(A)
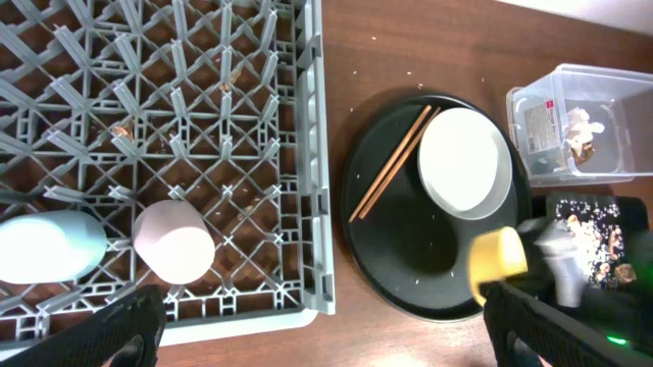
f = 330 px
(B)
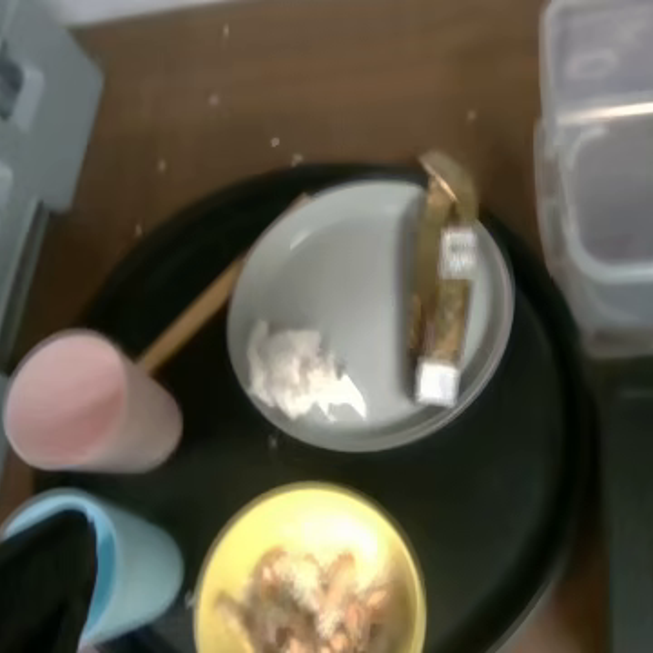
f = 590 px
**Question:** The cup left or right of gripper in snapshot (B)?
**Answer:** left

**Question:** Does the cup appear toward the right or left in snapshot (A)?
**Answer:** left

